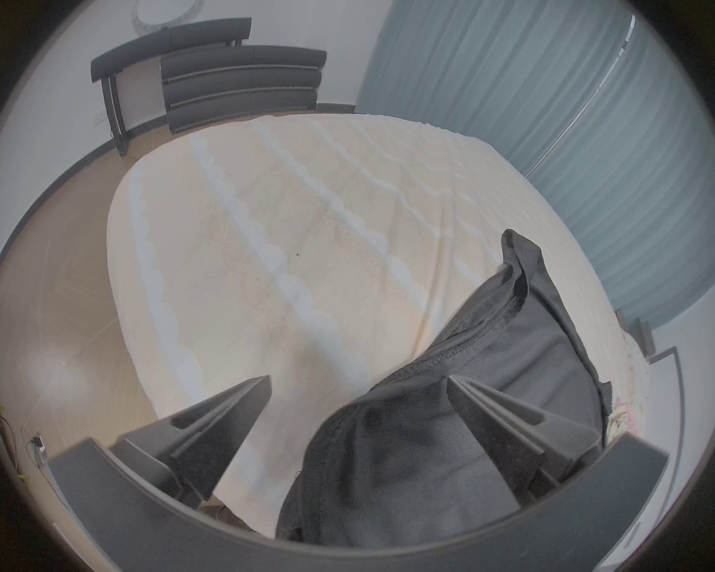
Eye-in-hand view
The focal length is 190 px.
Q1. Estimate how far from the lens the spot at pixel (190, 257) is.
A1. ~10.2cm

Q2. which is deeper the spot at pixel (526, 228) or the spot at pixel (368, 424)
A2. The spot at pixel (526, 228)

Q3. If I'm looking through this camera, how far away is the spot at pixel (332, 399)?
A3. ~9.5cm

Q4. What's the camera's distance to the spot at pixel (258, 183)?
A4. ~14.8cm

Q5. Which one is closer to the lens, the spot at pixel (264, 423) or the spot at pixel (441, 415), in this image?
A5. The spot at pixel (264, 423)

